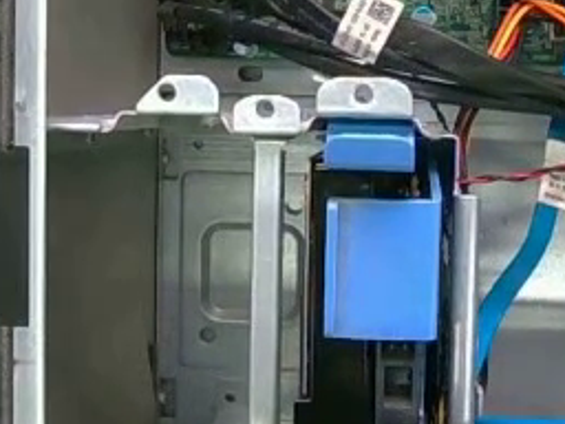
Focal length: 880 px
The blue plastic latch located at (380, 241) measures twenty-one millimetres across.
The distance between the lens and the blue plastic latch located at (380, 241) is one hundred sixty-one millimetres.
